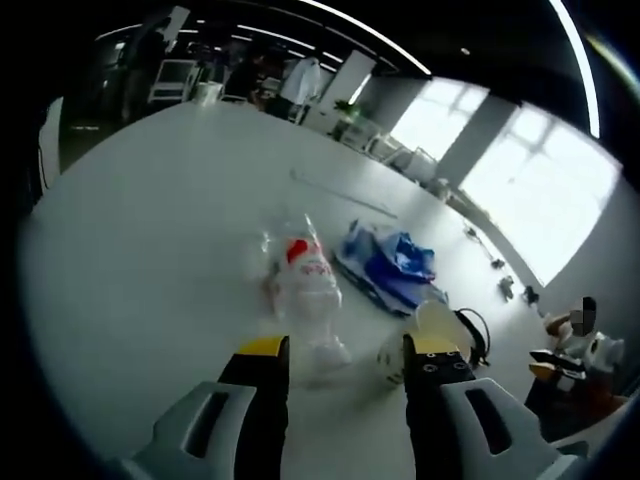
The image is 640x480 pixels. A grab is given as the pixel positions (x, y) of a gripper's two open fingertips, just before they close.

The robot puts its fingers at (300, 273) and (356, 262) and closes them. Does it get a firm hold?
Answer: No

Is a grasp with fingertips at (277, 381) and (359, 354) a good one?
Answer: No

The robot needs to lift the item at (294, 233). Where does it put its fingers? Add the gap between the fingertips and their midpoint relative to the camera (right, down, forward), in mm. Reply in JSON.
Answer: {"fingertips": [[256, 312], [346, 305]], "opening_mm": 88, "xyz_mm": [-30, 54, 176]}

